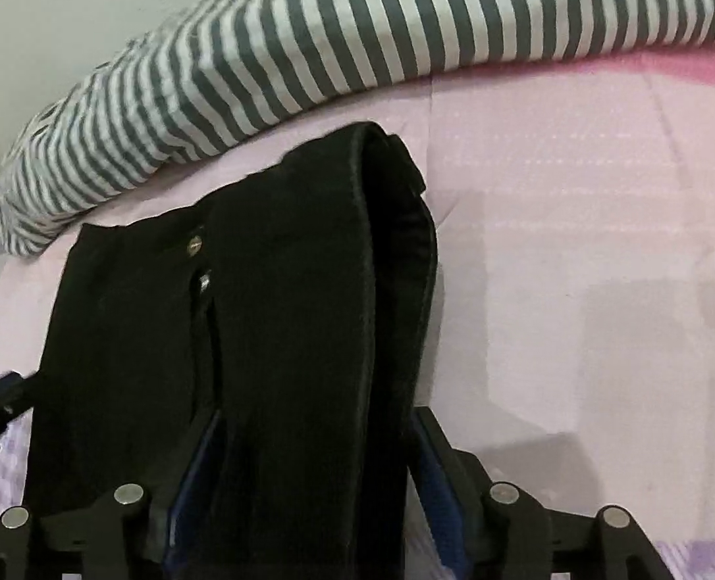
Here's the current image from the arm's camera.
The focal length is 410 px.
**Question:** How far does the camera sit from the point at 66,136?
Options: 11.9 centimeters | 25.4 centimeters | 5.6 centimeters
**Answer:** 25.4 centimeters

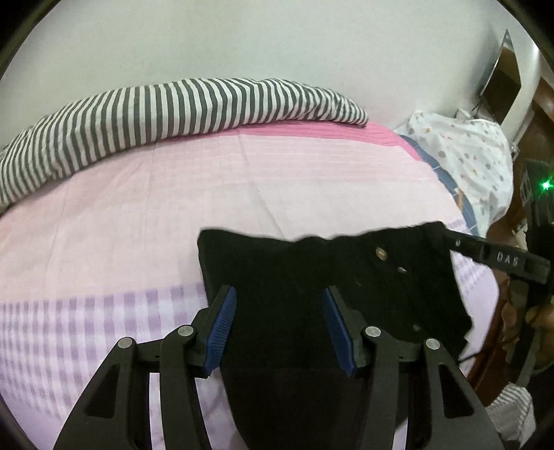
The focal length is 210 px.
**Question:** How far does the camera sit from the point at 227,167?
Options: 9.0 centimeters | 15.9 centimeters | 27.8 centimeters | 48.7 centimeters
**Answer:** 27.8 centimeters

